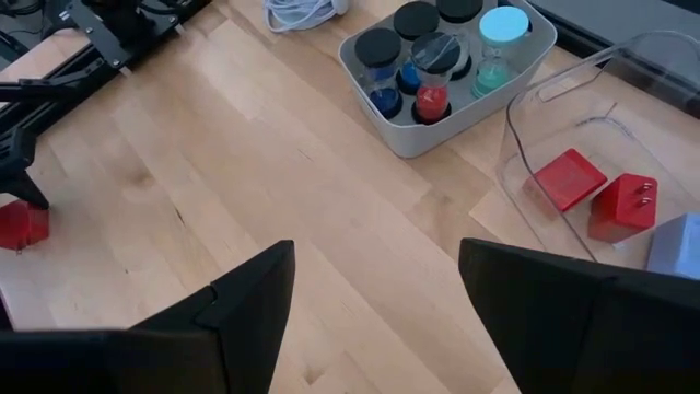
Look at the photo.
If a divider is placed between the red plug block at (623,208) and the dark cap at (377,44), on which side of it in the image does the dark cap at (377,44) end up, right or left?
Left

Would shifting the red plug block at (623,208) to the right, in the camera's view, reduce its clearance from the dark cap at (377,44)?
No

